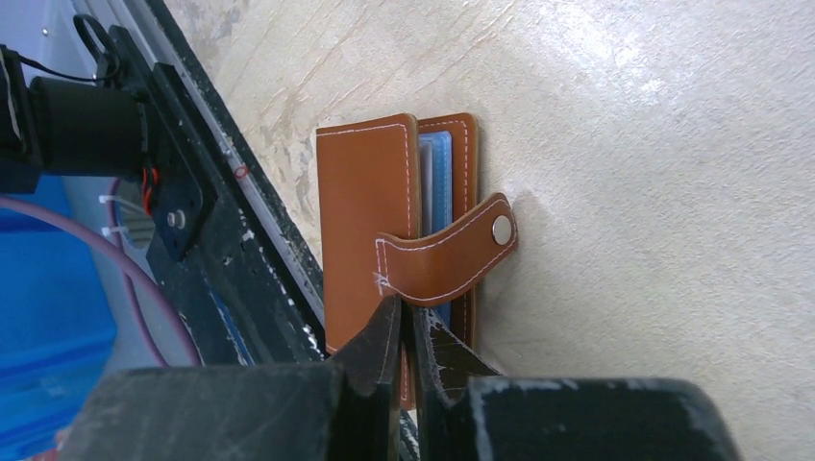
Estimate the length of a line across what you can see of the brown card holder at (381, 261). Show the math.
True size ~ 6.0 cm
Edge pixels: (413, 116), (422, 306)
Apparent size = sqrt((422 - 413)**2 + (306 - 116)**2) = 190 px
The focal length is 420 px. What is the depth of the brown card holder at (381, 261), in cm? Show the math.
Distance = focal length * true size / apparent size = 420 * 6.0 / 190 = 13.3 cm
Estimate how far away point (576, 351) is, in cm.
13.8
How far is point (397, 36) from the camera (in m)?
0.173
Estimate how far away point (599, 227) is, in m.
0.130
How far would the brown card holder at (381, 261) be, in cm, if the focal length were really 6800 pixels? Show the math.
Distance = focal length * true size / apparent size = 6800 * 6.0 / 190 = 214.7 cm
